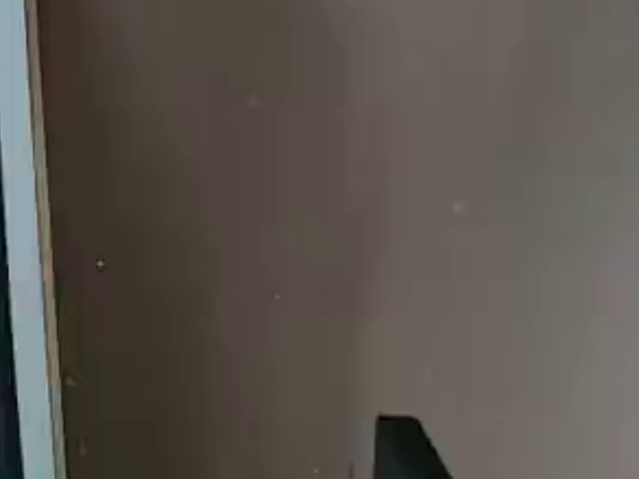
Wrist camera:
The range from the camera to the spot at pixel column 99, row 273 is 13.1in.
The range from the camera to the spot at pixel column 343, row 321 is 13.4in.
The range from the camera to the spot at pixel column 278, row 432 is 13.9in.
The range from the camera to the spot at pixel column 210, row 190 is 12.8in.
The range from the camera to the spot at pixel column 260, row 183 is 12.8in.
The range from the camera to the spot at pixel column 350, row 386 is 13.7in.
